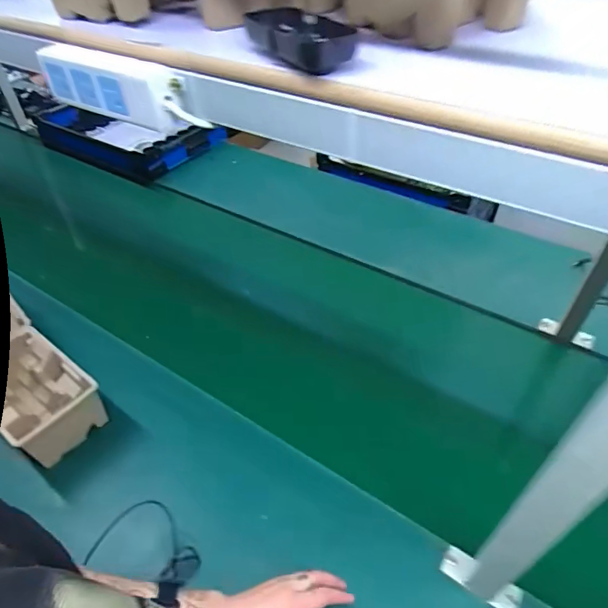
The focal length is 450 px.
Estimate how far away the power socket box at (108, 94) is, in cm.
43.9
